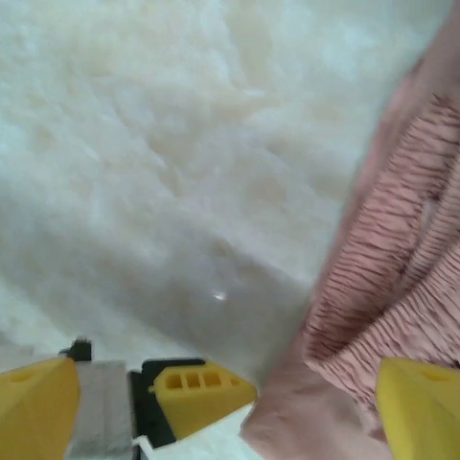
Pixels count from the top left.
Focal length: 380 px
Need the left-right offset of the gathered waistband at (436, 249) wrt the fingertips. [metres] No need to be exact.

0.10 right

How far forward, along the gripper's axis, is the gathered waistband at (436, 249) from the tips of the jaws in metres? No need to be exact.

0.09

